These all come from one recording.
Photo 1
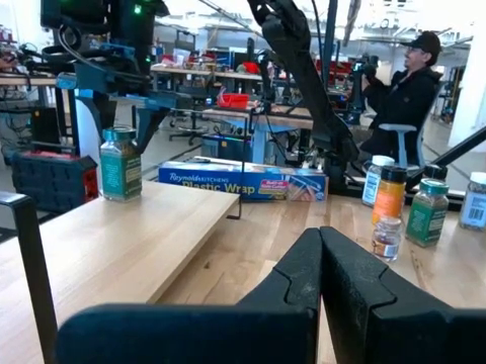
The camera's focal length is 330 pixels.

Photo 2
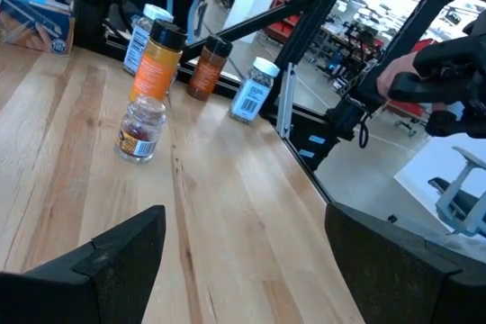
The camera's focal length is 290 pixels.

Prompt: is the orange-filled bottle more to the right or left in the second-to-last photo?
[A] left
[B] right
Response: B

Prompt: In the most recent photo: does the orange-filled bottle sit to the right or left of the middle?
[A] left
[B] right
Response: A

